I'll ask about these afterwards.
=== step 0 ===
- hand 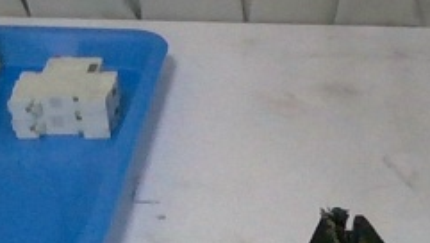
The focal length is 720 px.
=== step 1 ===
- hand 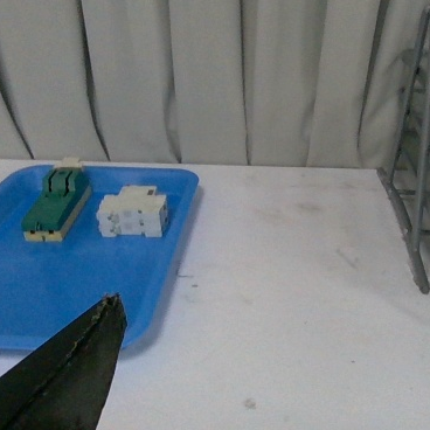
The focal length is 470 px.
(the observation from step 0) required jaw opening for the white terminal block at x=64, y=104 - 8.2 cm.
